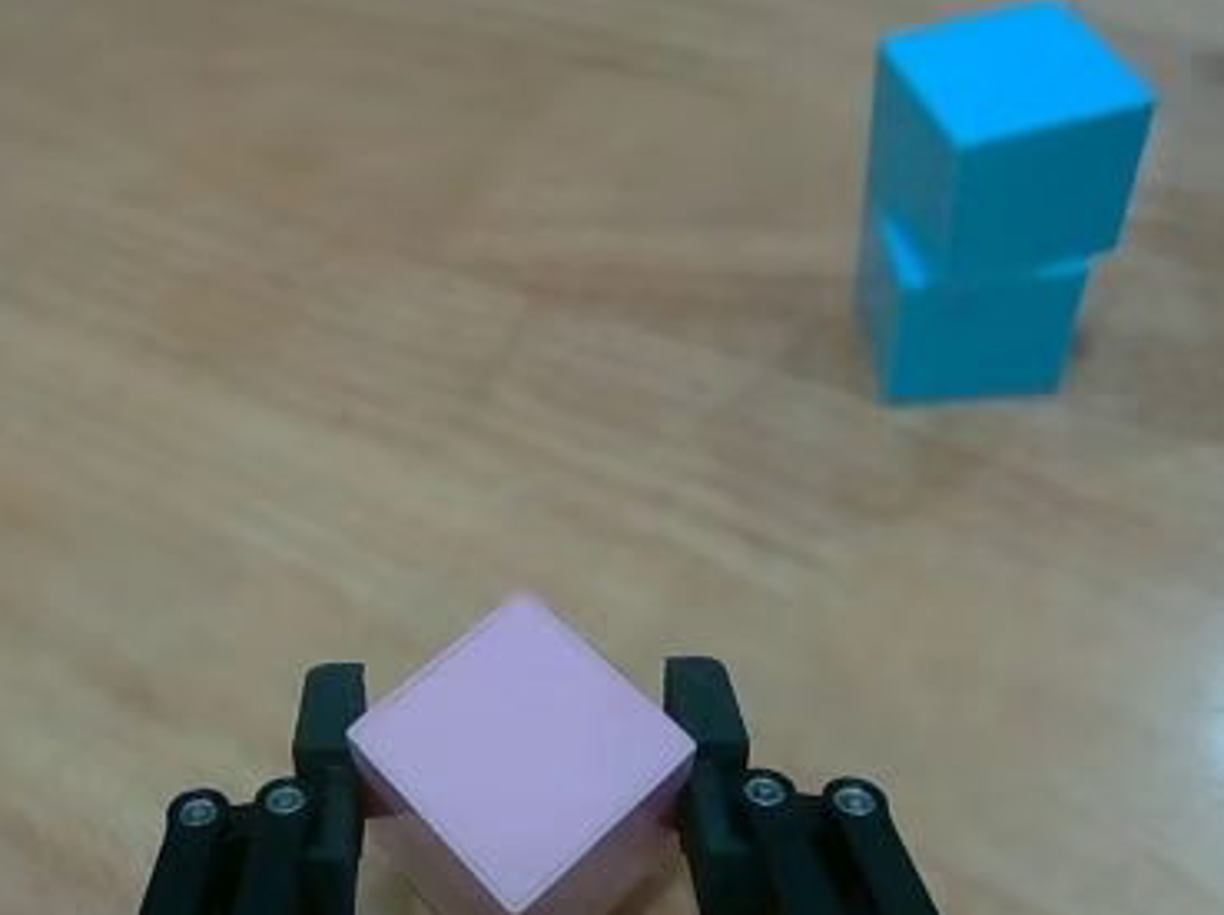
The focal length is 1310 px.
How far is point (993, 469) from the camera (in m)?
0.220
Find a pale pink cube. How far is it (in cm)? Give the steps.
Pixel: (522, 764)
Edge pixels: (434, 661), (619, 899)
Apparent size = √((619 - 434)² + (899 - 661)²) = 301 px
Real size ≈ 3.7 cm
Distance from the camera = focal length × real size / apparent size = 1310 × 3.7 / 301 = 16.1 cm
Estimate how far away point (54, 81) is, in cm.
35.5
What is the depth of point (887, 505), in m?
0.218
